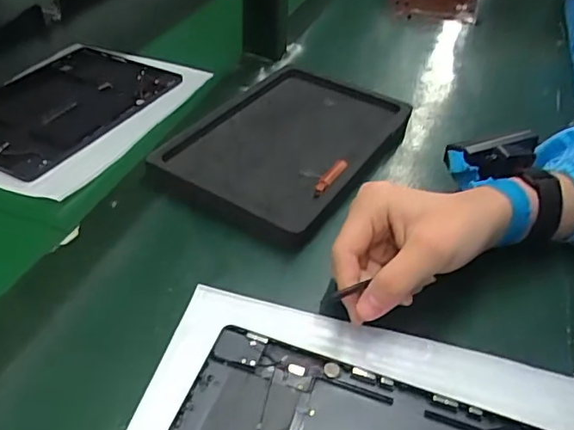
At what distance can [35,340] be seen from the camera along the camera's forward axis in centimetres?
33.7

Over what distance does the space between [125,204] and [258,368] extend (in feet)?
0.622

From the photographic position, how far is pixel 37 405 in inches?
12.13

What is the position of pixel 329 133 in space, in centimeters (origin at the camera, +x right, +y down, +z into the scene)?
(4.1, -7.9, 52.3)

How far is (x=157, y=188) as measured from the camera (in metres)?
0.456

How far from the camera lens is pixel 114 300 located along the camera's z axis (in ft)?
1.205

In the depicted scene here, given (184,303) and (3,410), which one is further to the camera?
(184,303)

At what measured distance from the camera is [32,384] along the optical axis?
31.6 cm

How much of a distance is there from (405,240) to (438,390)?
9.3 centimetres

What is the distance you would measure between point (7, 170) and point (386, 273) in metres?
0.352

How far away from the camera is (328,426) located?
311 millimetres

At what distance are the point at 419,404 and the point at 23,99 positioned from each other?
1.654 ft

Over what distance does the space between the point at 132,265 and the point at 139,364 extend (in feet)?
0.269

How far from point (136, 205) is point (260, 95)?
187 millimetres

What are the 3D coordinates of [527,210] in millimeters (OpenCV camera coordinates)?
(168, -3, 386)

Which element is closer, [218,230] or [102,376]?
[102,376]

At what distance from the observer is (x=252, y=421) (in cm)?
30.9

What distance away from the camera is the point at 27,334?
33.8cm

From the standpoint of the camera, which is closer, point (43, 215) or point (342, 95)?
point (43, 215)

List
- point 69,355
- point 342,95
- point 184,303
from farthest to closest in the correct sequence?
point 342,95 > point 184,303 > point 69,355

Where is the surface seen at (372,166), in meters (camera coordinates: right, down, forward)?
(0.078, -0.045, 0.499)

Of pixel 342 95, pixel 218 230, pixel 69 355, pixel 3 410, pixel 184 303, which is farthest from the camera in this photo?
pixel 342 95

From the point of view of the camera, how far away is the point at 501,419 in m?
0.319
